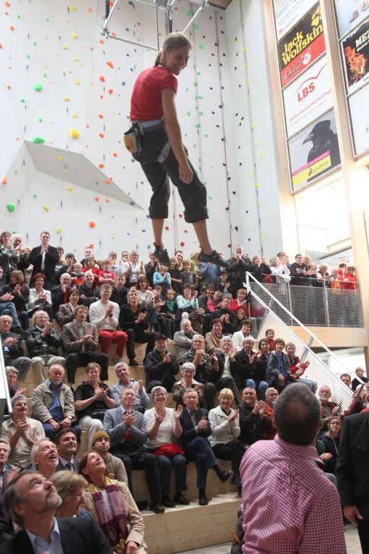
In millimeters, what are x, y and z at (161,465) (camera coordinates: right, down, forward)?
(-201, 1655, 4955)

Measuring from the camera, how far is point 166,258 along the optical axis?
4.42m

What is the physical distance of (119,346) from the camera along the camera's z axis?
663 centimetres

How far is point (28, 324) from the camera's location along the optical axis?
21.2 ft

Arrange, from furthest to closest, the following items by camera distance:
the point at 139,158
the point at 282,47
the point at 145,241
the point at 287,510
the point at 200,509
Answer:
the point at 282,47 → the point at 145,241 → the point at 200,509 → the point at 139,158 → the point at 287,510

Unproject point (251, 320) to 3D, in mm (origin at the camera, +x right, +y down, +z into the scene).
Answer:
(963, 620, 8096)

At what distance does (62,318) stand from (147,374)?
3.94 ft

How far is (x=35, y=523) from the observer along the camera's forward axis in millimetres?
2098

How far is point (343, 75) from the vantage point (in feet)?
39.2

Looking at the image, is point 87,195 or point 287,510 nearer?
point 287,510

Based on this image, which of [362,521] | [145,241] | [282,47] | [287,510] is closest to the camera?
[287,510]

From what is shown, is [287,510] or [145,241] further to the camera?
[145,241]

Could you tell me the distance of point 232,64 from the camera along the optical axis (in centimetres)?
1363

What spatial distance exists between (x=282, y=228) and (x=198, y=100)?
3.33 metres

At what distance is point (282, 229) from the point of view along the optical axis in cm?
1251

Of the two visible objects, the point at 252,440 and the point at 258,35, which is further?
the point at 258,35

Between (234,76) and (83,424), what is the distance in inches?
417

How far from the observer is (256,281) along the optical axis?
8.56 meters

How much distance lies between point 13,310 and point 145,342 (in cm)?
169

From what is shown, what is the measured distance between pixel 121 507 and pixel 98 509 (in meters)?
0.15

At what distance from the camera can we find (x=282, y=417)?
1.76 meters

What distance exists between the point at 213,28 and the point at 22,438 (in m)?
11.8

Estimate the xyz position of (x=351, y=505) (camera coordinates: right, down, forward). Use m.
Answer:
(0.82, 1.12, 2.76)
